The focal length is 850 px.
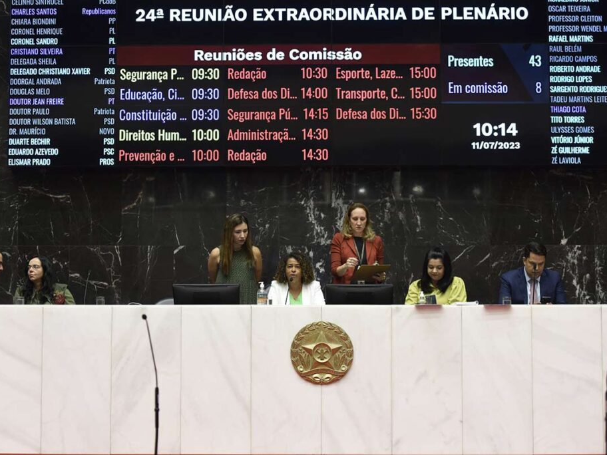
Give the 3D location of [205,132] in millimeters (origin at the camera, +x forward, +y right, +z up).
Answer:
(8181, -938, 913)

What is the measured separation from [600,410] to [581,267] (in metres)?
2.77

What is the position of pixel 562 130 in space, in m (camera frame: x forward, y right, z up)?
(8.17, 2.47, 0.92)

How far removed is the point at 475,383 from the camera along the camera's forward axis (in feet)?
19.4

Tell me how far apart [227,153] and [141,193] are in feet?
3.35

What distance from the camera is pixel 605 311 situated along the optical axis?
595 cm

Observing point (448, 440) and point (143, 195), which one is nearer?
point (448, 440)

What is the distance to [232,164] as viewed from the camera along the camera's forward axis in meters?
8.20

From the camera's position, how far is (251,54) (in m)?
8.24

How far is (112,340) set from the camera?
597cm

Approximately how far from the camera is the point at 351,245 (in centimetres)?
769

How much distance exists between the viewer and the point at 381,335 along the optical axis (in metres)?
5.96

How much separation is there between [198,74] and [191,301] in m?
2.89

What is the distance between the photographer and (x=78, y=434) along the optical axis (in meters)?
5.89

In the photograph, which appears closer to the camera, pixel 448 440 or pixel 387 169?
pixel 448 440

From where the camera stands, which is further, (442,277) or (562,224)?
(562,224)

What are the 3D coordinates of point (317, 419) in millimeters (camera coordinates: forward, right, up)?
(5877, 94, -1325)

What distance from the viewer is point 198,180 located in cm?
849

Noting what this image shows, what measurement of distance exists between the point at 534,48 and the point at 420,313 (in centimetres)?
352

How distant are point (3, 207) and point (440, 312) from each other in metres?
4.75

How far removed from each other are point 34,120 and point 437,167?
13.0 ft
